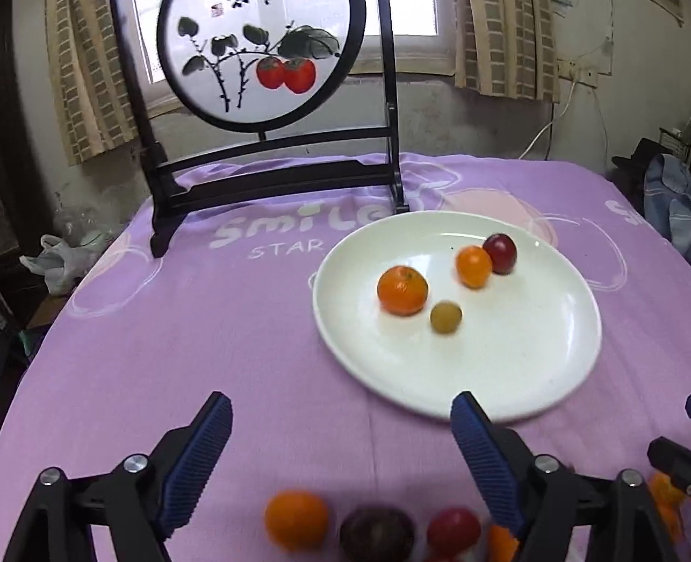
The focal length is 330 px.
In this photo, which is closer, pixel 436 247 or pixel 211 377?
pixel 211 377

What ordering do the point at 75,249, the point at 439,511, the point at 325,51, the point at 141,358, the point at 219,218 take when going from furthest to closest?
the point at 75,249
the point at 219,218
the point at 325,51
the point at 141,358
the point at 439,511

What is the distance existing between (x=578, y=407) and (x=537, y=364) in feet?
0.169

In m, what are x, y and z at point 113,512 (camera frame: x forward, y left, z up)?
(0.045, 0.052, -0.049)

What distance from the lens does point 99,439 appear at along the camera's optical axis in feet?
0.658

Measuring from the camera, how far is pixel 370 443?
0.200 meters

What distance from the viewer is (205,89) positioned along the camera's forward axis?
0.372 meters

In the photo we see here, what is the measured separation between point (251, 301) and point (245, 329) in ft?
0.117

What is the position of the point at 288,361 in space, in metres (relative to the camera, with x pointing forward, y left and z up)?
(0.259, 0.046, -0.064)

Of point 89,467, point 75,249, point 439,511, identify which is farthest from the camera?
point 75,249

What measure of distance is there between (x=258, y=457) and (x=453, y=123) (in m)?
1.080

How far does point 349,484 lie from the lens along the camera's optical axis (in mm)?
179

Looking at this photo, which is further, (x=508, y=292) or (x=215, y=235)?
(x=215, y=235)

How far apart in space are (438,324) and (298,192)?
0.288 m

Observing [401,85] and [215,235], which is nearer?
[215,235]

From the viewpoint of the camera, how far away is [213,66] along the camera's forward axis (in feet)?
1.138

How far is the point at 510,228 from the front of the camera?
335mm

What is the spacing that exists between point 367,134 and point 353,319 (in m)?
0.253

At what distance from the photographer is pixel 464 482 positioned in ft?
0.563

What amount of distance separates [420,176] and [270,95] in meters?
0.263

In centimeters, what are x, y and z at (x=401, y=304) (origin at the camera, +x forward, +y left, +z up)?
(26.9, -4.6, -1.9)

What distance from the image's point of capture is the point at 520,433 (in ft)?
0.627

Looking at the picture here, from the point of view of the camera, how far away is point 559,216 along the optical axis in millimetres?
384
